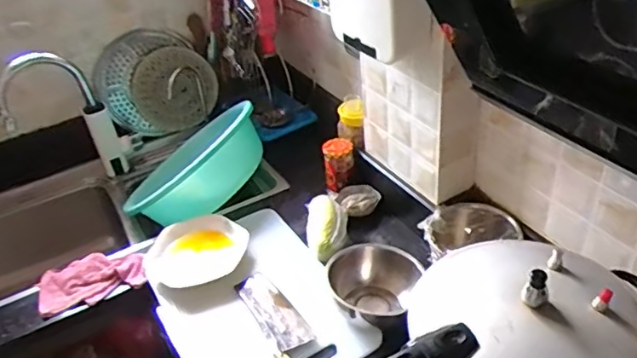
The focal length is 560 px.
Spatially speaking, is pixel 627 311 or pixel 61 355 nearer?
pixel 627 311

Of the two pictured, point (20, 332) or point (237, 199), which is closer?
point (20, 332)

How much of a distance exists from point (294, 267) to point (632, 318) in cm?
62.6

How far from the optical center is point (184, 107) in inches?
58.06

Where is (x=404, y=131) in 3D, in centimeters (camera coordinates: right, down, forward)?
(16.1, -8.9, 105.1)

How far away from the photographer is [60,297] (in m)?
1.088

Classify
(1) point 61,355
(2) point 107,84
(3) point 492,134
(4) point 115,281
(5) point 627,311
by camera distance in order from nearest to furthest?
(5) point 627,311 → (3) point 492,134 → (4) point 115,281 → (1) point 61,355 → (2) point 107,84

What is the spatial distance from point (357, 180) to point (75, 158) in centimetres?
72.2

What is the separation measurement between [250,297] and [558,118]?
641mm

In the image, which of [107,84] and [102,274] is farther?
[107,84]

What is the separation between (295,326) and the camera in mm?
958

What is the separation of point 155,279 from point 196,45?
0.635m

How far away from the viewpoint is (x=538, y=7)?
1.118 metres

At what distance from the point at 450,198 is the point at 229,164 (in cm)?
46.3

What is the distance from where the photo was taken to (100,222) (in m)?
1.433

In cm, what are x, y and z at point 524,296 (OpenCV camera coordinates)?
(22.9, 13.1, 62.5)

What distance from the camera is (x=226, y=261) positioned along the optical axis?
1.070m

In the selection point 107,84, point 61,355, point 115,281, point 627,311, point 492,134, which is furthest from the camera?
point 107,84

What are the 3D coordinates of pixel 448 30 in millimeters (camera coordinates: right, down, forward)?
(272, -311, 1173)

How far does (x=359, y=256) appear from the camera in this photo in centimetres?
100.1

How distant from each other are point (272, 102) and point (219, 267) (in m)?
0.538

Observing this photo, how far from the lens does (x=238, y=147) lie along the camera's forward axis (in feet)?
3.911

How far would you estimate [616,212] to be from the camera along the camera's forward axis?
804 millimetres
